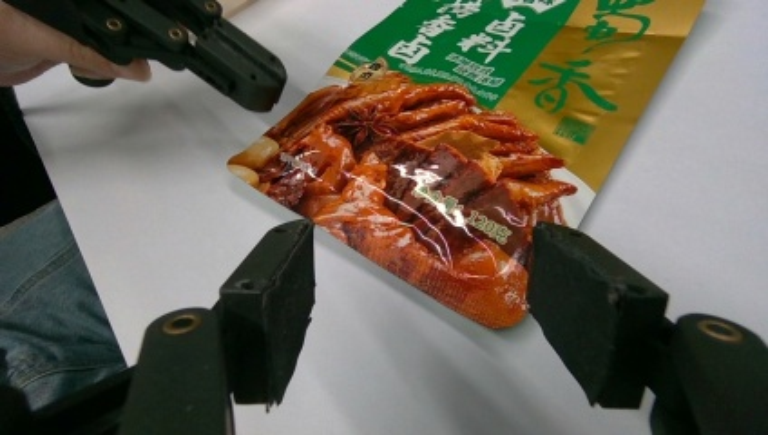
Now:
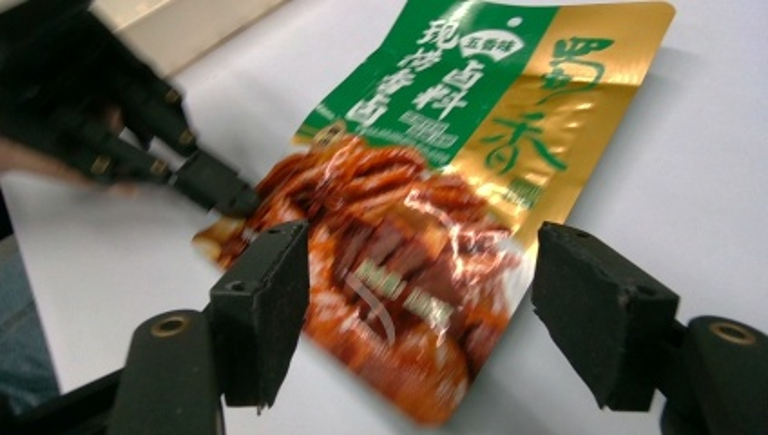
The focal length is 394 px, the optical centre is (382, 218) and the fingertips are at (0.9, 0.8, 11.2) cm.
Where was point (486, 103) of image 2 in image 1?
[531, 50]
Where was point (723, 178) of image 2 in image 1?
out of view
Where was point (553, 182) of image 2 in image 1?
[603, 120]
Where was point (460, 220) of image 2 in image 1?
[514, 151]
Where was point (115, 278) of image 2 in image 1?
[148, 211]
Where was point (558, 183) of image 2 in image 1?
[609, 122]
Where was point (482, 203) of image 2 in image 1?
[535, 137]
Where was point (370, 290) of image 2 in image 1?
[426, 211]
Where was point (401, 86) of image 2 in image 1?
[442, 30]
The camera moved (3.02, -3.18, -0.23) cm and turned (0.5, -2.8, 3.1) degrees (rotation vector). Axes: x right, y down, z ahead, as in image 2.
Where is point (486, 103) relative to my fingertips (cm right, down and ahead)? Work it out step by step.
In image 1: (531, 50)
Lens distortion: small
Without the rotation = (531, 50) rotated by (-0.5, 2.8, -3.1) degrees = (543, 42)
Parallax in y = 42 - 103 = -61 px
Pixels from centre = 42 - 218 = -176 px
Depth = (focal length * move down - pixels from centre * move ahead) / parallax = (394 * (-3.18) - (-176) * (-0.23)) / (-61) = (-1252.92 - 40.48) / (-61) = -1293.4 / (-61) = 21.2 cm
Right of the camera = (x - centre x) * depth / focal length = (486 - 382) * 21.2 / 394 = 5.6 cm
Down from the camera = (y - centre y) * depth / focal length = (103 - 218) * 21.2 / 394 = -6.2 cm
Offset = (right, down, depth) - fingertips = (5.6, -6.2, 21.2) - (0.9, 0.8, 11.2) = (4.7, -7.0, 10.0) cm
Between the fingers? no
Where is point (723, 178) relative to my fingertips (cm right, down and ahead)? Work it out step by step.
In image 1: out of view, so can't triangulate
Depth ~ 16.5 cm
Right of the camera = (x - centre x) * depth / focal length = (723 - 382) * 16.5 / 394 = 14.3 cm
Down from the camera = (y - centre y) * depth / focal length = (178 - 218) * 16.5 / 394 = -1.7 cm
Offset = (right, down, depth) - fingertips = (14.3, -1.7, 16.5) - (0.9, 0.8, 11.2) = (13.4, -2.5, 5.3) cm
Between the fingers? no
